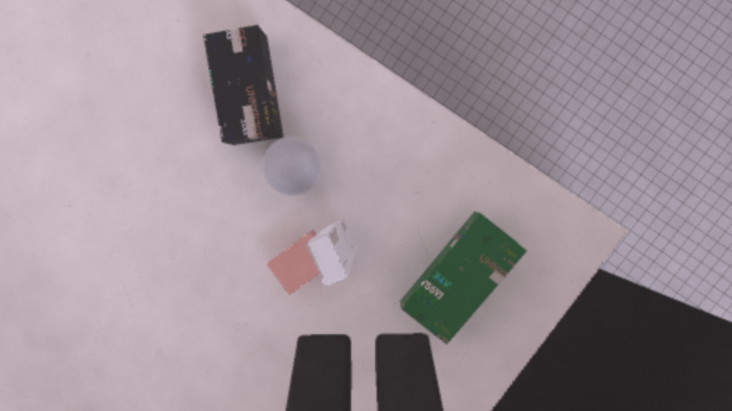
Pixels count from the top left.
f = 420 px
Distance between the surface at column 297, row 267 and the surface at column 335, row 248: 4.5 inches
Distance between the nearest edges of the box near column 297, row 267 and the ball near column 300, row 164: 1.5 inches
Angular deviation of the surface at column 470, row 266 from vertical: 90 deg
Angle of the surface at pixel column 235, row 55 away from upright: 90 deg
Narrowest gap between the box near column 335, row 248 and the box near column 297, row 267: 0.2 inches
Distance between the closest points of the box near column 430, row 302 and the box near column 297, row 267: 3.1 inches
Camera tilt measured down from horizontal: 86 deg
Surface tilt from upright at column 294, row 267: 90 deg
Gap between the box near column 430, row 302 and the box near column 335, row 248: 2.7 inches
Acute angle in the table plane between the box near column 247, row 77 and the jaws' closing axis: 82 deg
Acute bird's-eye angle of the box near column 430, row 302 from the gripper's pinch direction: 51 deg
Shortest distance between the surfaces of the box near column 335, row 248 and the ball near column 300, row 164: 1.6 inches
